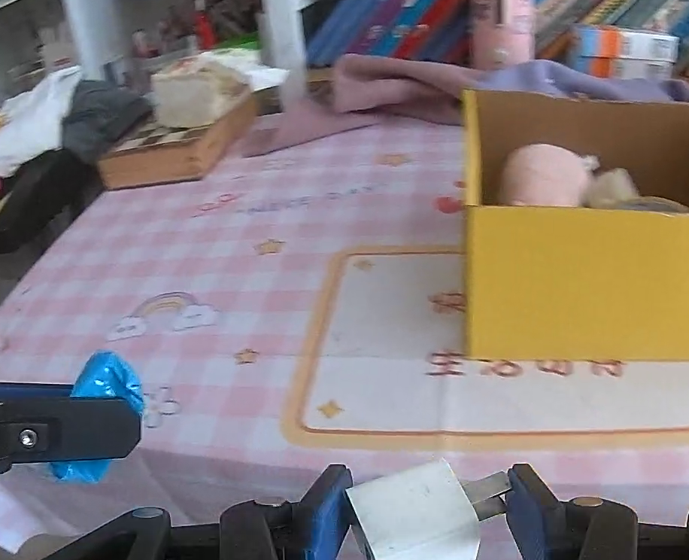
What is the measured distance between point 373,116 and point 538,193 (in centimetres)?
36.7

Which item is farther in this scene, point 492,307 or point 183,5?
point 183,5

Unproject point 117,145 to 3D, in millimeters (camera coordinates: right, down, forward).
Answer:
(-306, -183, 699)

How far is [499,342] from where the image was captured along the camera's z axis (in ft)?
1.174

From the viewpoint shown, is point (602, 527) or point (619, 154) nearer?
point (602, 527)

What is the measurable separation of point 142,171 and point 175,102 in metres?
0.095

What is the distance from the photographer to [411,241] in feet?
1.635

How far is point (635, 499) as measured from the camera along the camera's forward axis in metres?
0.277

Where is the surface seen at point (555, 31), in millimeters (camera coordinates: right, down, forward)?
(298, -379, 741)

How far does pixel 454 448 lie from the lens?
31.7 centimetres

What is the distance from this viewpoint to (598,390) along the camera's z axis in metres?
0.333

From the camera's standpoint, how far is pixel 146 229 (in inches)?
23.44

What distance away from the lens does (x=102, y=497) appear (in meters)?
0.396

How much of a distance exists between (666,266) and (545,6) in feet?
1.946

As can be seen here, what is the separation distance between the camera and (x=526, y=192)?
1.397 ft

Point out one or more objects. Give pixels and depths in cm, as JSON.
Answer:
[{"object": "open yellow cardboard box", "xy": [625, 287], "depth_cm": 31.2}, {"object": "pink plush toy", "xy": [541, 174], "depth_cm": 43.0}, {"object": "pink checked cloth", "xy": [204, 249], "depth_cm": 53.9}, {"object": "white plug charger", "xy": [411, 524], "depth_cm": 11.8}, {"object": "wooden chessboard box", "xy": [173, 151], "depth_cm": 65.7}]

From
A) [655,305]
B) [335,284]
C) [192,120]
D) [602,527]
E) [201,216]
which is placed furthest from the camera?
[192,120]

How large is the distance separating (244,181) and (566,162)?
364 millimetres
